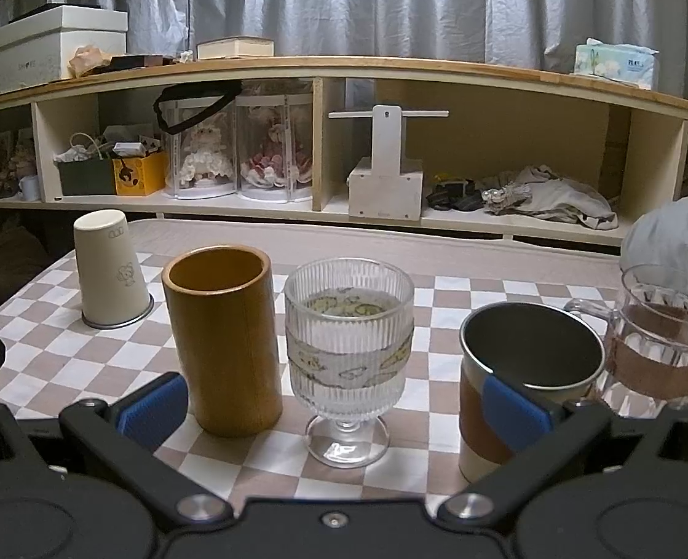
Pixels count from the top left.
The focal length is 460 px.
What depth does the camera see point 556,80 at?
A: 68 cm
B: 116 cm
A

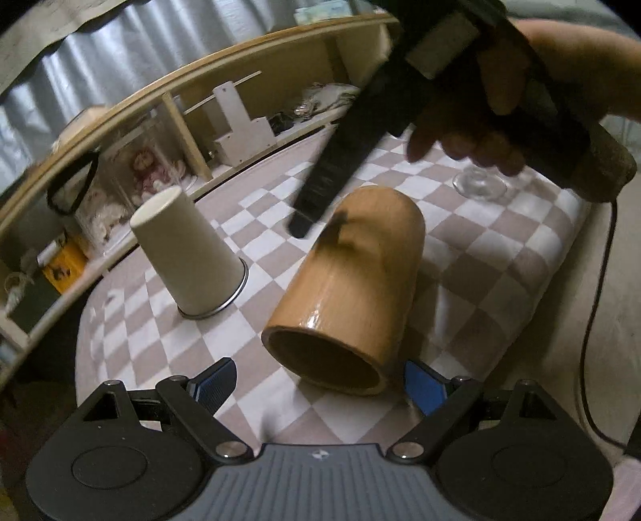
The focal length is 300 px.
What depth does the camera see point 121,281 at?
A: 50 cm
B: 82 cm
A

